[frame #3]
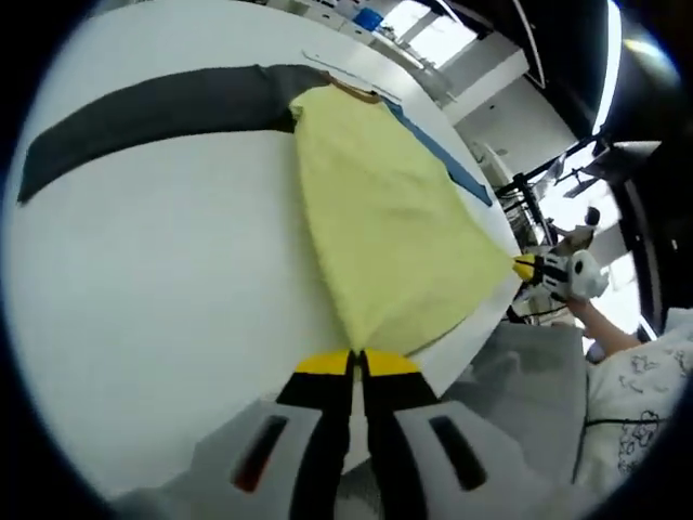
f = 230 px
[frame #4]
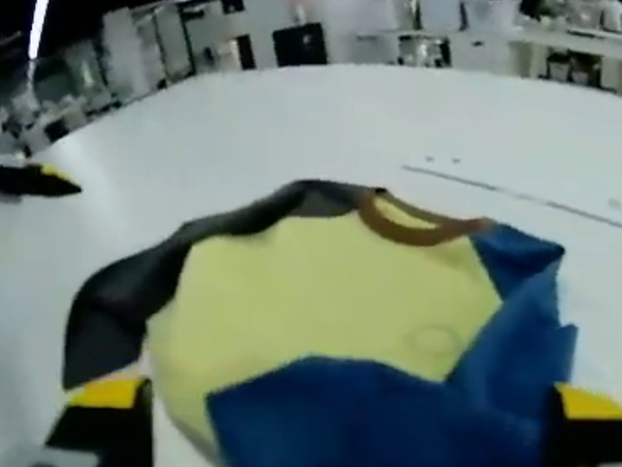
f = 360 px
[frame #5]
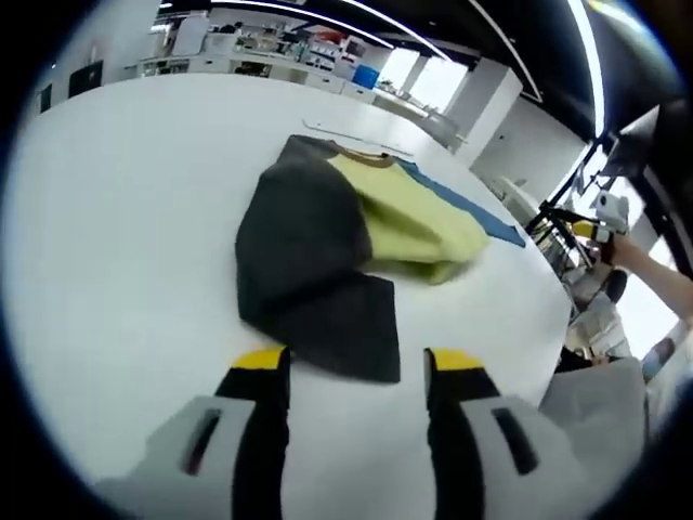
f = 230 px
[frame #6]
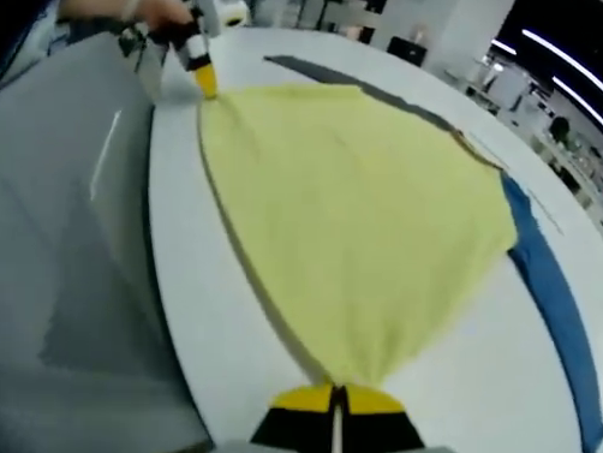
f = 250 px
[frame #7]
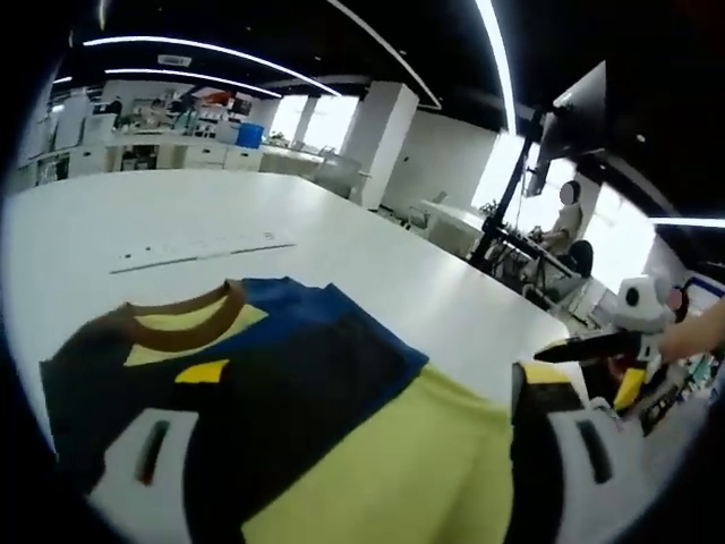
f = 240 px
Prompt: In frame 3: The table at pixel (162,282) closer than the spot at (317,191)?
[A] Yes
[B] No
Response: [A]

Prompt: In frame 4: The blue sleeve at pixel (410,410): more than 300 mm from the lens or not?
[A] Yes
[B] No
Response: [B]

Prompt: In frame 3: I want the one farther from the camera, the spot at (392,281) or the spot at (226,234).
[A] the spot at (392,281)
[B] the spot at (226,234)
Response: [A]

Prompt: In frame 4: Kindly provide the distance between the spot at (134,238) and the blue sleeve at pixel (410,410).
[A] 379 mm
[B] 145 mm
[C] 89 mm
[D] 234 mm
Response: [A]

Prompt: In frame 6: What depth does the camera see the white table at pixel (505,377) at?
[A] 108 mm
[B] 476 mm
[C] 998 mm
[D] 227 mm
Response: [A]

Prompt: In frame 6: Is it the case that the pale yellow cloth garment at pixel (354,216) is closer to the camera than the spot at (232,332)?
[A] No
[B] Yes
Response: [A]

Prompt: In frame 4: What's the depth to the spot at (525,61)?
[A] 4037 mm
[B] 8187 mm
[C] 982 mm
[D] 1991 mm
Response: [D]

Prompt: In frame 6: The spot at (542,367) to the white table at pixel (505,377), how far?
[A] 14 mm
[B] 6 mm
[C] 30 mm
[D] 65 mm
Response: [D]

